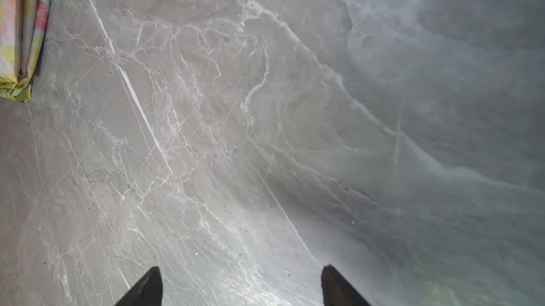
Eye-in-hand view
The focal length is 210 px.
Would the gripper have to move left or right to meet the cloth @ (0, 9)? left
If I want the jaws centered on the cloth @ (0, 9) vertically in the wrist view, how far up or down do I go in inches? 5.3 in up
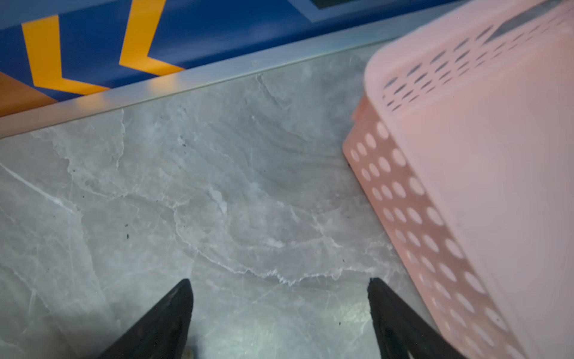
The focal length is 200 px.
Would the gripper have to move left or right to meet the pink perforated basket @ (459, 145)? right
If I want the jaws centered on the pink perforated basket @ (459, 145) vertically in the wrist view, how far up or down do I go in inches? 1.4 in up
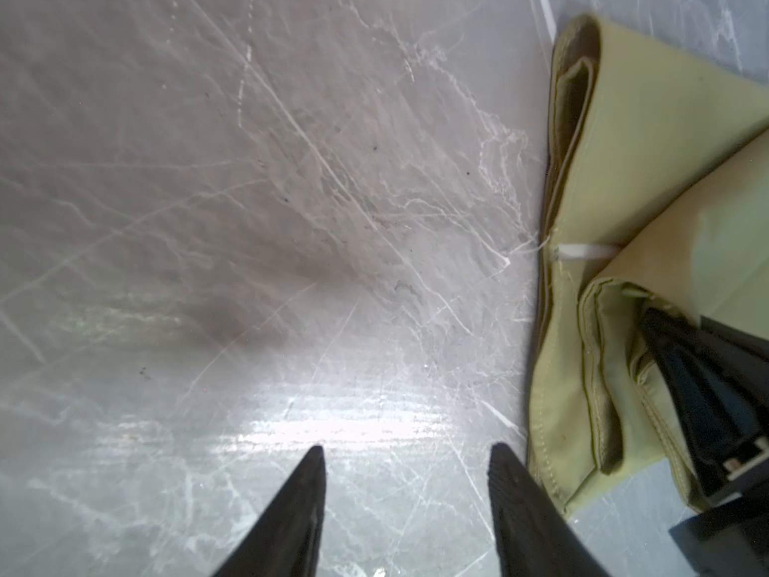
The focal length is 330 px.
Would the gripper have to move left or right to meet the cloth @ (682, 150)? right
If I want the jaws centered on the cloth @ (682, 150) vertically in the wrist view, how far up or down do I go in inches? 2.4 in up
